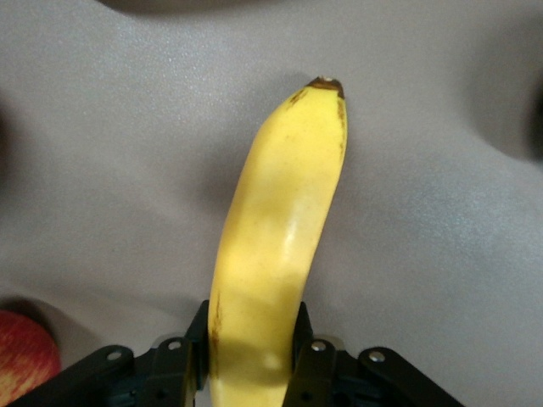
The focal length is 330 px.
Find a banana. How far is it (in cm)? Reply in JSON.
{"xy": [289, 177], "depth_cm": 11.7}
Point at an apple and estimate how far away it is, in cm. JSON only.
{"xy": [29, 351], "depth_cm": 14.1}
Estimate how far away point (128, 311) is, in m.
0.165
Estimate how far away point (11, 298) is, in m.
0.163
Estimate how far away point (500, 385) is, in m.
0.178
